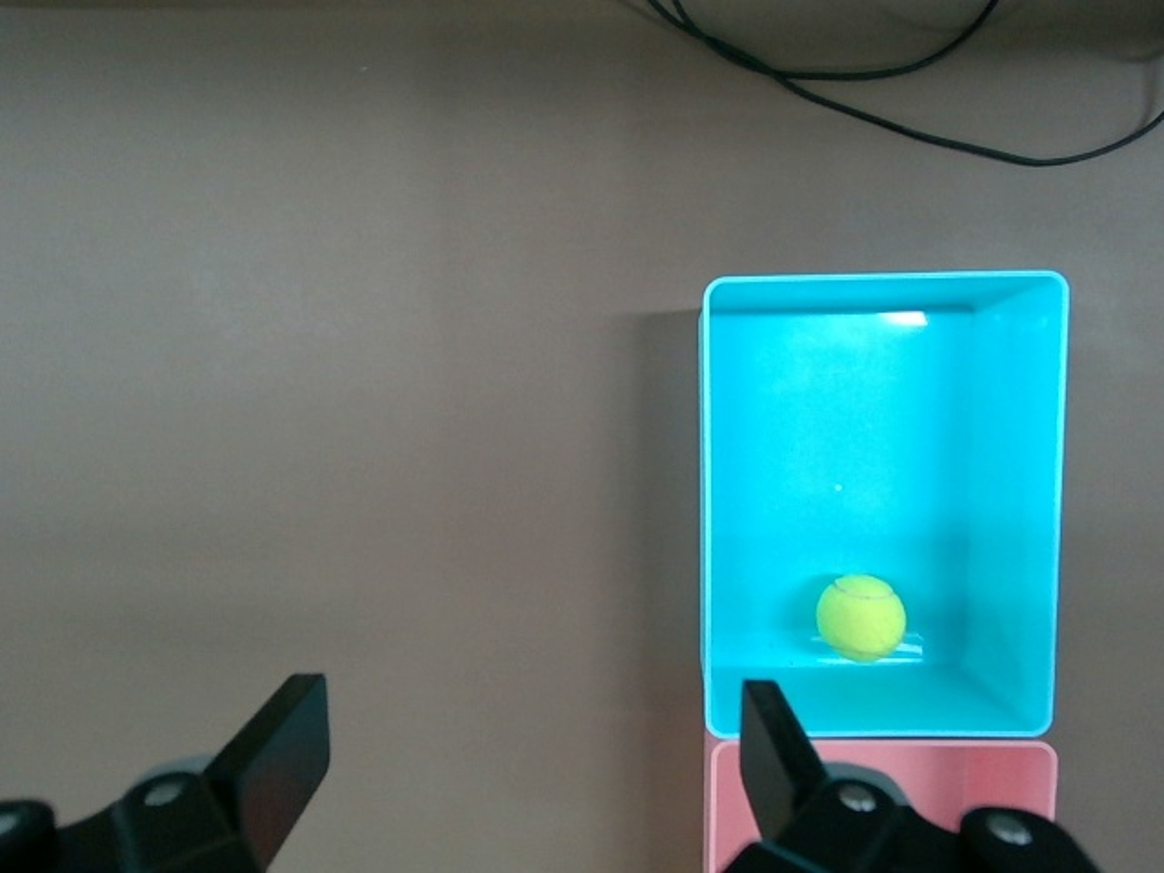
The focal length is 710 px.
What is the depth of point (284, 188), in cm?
57.0
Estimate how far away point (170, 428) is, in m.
0.587
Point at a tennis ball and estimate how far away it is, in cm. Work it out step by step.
Position in the image: (859, 610)
Edges: (832, 647), (891, 587)
Size in pixels = sqrt((891 - 832)^2 + (647 - 587)^2) = 84 px
Actual size: about 6.4 cm
Depth = focal length * actual size / size in pixels = 710 * 6.4 / 84 = 54.1 cm
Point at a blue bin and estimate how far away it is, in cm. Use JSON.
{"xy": [883, 410], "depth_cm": 56.6}
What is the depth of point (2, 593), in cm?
60.0
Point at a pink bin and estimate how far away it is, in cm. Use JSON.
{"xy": [948, 777], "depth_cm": 58.5}
